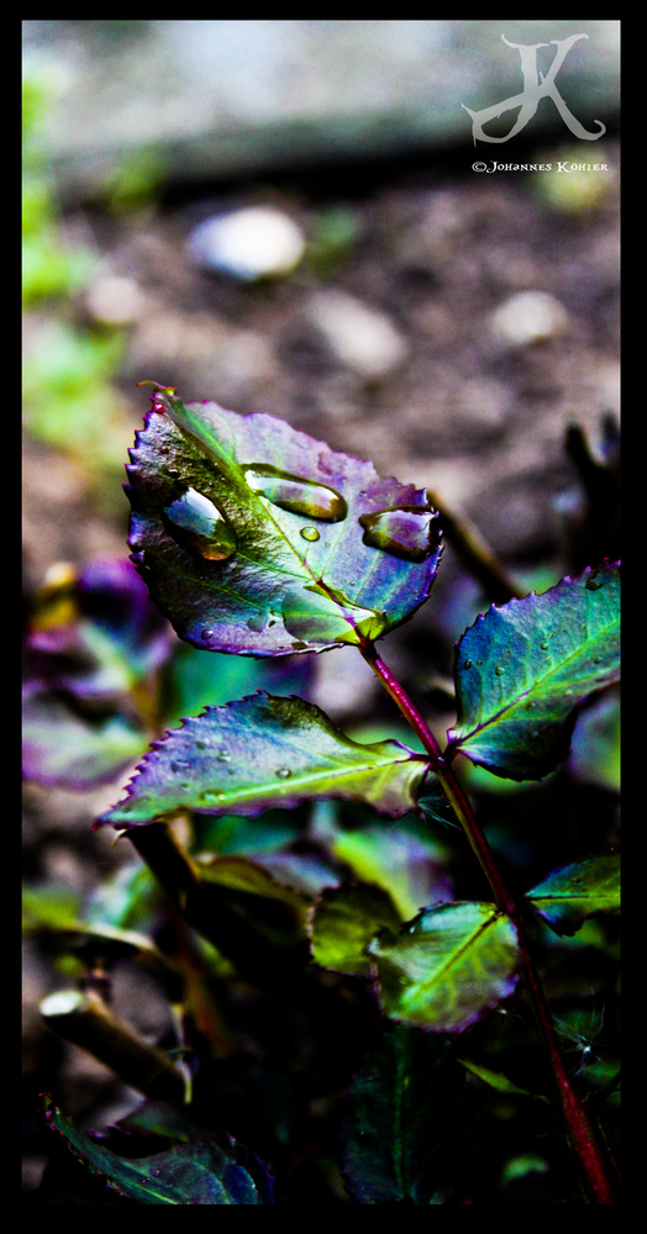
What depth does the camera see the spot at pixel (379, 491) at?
0.162 m
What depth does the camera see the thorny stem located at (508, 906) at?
0.153 m
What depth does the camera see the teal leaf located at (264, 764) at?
0.151 m
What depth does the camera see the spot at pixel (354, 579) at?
0.160 m
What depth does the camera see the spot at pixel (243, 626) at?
0.156 m
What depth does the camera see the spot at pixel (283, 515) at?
0.160 m
